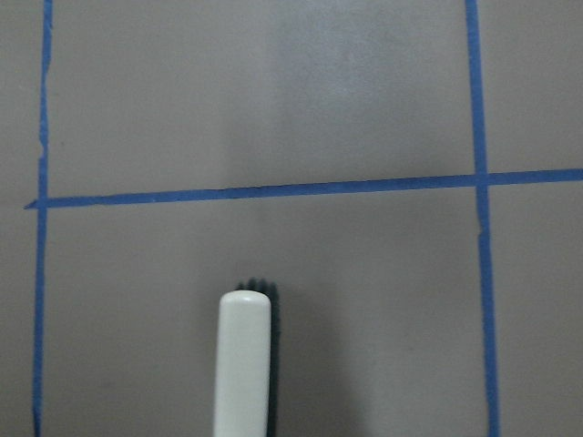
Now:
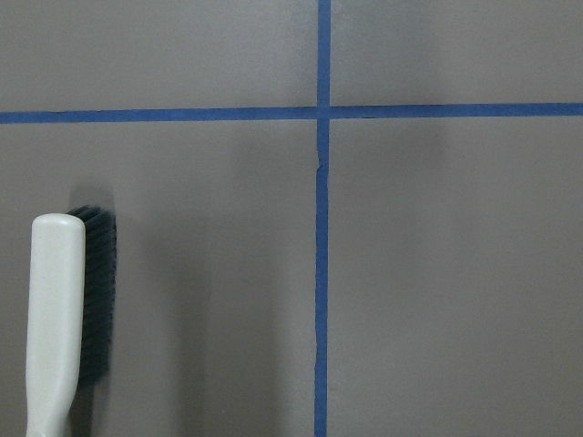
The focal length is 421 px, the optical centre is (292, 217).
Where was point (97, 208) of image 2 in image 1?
[264, 281]
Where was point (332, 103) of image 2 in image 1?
[490, 170]
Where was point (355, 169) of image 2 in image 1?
[518, 234]
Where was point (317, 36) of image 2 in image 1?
[470, 108]
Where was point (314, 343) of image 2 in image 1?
[487, 410]
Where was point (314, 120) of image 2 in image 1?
[473, 187]
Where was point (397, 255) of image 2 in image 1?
[568, 318]
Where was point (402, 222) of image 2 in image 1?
[570, 285]
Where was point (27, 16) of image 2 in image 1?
[188, 101]
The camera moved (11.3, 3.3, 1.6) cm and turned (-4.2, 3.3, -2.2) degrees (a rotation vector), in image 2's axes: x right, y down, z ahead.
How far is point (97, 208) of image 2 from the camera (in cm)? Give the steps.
Match in image 1: (264, 281)
Lens distortion: small
Without the rotation = (264, 281) rotated by (4.2, -3.3, 2.2) degrees = (238, 248)
Disparity in x = 238 - 97 = 141 px
Pixels from centre = 238 - 292 = -54 px
Depth = (focal length * move right - pixels from centre * move ahead) / disparity = (421 * 11.3 - (-54) * 1.6) / 141 = (4757.3 - (-86.4)) / 141 = 4843.7 / 141 = 34.4 cm
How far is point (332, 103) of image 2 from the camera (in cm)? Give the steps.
Match in image 1: (490, 170)
Lens distortion: small
Without the rotation = (490, 170) rotated by (4.2, -3.3, 2.2) degrees = (465, 147)
Disparity in x = 465 - 332 = 133 px
Pixels from centre = 465 - 292 = 173 px
Depth = (focal length * move right - pixels from centre * move ahead) / disparity = (421 * 11.3 - 173 * 1.6) / 133 = (4757.3 - 276.8) / 133 = 4480.5 / 133 = 33.7 cm
